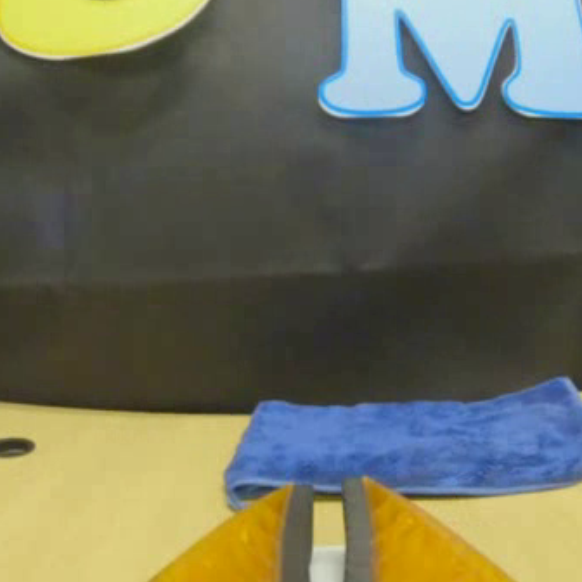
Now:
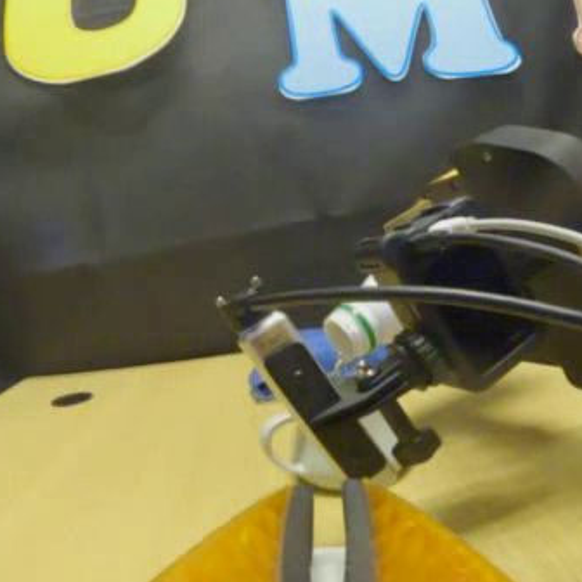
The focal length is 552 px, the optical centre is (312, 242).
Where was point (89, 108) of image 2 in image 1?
[82, 95]
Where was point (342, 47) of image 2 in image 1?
[404, 58]
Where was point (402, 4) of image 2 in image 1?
[485, 14]
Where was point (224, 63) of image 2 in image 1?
[255, 59]
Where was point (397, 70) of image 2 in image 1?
[469, 96]
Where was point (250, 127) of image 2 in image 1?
[275, 144]
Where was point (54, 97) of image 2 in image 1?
[41, 76]
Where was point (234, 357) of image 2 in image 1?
[219, 417]
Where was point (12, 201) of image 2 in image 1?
out of view
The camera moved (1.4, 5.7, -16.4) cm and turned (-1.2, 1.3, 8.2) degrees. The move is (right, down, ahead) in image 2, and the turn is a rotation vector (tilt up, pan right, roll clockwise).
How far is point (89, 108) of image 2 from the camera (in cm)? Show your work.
Same point in image 1: (82, 95)
Lens distortion: too large to triangulate
Depth by eye ≈ 76.0 cm
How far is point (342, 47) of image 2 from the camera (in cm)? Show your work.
Same point in image 1: (404, 58)
Lens distortion: too large to triangulate
Depth by eye ≈ 77.4 cm
